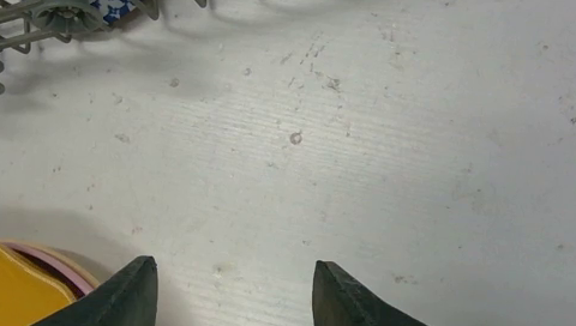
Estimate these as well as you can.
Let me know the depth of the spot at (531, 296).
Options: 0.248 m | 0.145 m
0.248 m
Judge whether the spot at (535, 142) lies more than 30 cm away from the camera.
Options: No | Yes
No
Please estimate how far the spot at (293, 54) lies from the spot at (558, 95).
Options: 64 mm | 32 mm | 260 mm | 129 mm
129 mm
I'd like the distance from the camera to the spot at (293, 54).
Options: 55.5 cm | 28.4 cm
28.4 cm
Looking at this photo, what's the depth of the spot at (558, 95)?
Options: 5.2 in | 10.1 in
10.1 in
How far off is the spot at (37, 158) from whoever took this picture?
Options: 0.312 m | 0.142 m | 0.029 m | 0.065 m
0.312 m
